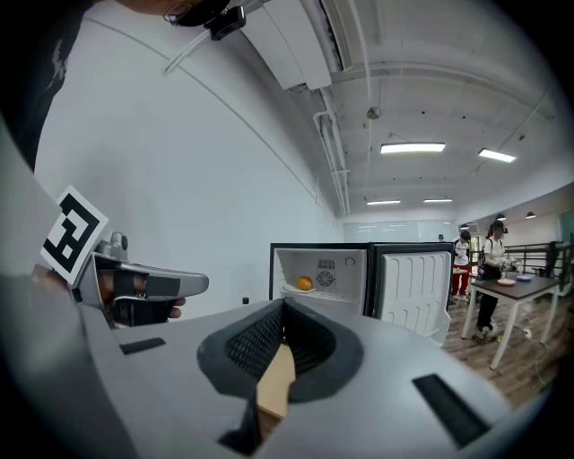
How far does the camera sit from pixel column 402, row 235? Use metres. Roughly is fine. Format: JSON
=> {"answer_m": 3.5}
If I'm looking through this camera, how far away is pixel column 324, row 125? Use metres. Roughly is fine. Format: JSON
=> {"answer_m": 1.4}
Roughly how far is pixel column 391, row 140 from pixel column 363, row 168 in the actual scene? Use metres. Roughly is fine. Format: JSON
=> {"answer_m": 1.2}
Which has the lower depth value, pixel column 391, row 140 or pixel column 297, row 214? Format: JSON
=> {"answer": "pixel column 297, row 214"}
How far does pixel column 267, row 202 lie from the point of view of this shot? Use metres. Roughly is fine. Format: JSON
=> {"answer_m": 1.1}
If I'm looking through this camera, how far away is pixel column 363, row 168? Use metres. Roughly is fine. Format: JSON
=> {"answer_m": 3.2}
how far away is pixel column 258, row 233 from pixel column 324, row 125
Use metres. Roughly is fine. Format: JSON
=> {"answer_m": 1.6}
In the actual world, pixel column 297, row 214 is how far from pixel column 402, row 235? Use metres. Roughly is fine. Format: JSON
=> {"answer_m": 4.0}
